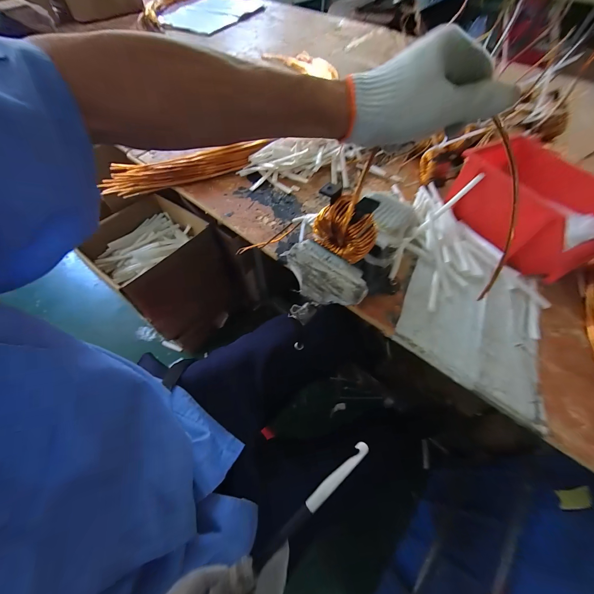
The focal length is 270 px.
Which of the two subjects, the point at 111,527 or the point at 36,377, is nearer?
the point at 36,377

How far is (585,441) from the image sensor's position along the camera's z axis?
336 mm

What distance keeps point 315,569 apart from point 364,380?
0.672 meters

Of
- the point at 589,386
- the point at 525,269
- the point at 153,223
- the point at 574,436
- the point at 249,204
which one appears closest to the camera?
the point at 574,436

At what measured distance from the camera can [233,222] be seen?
54.0 centimetres

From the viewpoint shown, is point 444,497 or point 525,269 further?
point 444,497

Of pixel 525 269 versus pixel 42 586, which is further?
pixel 525 269

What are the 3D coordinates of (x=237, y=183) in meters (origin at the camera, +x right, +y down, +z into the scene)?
(-0.134, -0.256, 0.600)

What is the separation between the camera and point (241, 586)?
0.208 meters

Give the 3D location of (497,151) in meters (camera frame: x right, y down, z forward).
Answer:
(0.354, -0.257, 0.470)

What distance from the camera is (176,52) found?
21.2cm

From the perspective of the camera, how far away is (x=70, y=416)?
0.232 metres

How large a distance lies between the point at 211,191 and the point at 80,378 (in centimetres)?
46.9

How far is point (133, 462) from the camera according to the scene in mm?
287

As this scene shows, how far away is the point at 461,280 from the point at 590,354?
0.204 meters

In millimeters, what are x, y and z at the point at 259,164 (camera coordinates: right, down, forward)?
(-85, -298, 597)

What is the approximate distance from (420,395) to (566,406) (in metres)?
0.729

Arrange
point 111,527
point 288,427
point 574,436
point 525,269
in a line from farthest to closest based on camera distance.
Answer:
point 288,427 → point 525,269 → point 574,436 → point 111,527

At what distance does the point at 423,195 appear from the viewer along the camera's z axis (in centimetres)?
56.5

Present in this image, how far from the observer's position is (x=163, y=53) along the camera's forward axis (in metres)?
0.212

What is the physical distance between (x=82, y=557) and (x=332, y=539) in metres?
1.045

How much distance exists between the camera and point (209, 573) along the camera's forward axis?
229mm

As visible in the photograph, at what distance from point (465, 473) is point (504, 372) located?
0.647 metres
